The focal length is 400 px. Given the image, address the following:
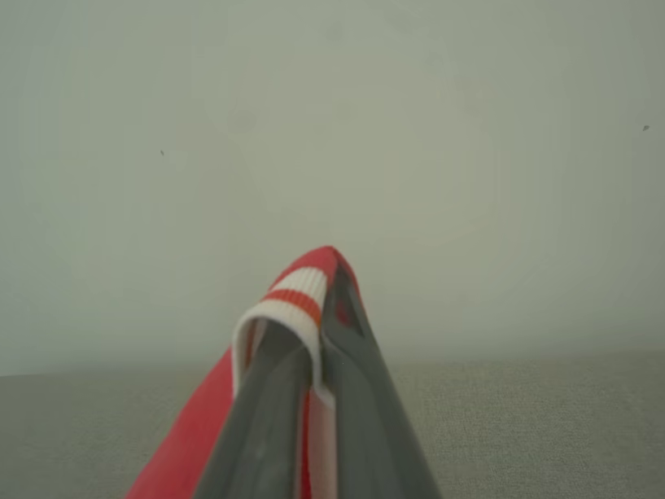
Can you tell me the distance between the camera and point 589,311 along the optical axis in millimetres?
522

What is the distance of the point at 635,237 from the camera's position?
18.87 inches

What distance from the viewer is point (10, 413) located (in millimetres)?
419

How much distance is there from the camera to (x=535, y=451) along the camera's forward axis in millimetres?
275

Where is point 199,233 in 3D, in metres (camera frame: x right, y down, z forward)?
(-0.182, -0.023, 0.548)

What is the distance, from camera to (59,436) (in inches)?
14.52

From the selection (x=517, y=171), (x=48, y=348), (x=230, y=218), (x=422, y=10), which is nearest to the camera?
(x=422, y=10)

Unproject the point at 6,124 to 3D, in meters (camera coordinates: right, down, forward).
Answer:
(-0.435, -0.167, 0.524)

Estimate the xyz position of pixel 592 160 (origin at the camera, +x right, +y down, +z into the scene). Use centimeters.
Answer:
(29.9, -10.3, 45.5)

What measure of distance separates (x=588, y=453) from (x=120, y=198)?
0.583 m

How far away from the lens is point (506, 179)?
47.4 centimetres

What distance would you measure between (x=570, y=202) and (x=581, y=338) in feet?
0.649

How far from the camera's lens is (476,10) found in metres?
0.417

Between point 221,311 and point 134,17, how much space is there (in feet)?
1.267

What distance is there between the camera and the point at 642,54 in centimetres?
41.1

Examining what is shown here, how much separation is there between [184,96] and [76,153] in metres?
0.176

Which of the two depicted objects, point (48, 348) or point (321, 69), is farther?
point (48, 348)

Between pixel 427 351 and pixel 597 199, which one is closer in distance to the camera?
pixel 597 199

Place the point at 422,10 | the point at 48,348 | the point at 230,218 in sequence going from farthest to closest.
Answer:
the point at 48,348 → the point at 230,218 → the point at 422,10

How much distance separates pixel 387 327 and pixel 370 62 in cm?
34.3

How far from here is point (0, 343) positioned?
2.190 ft

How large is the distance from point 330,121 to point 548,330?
40.3cm

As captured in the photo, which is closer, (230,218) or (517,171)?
(517,171)
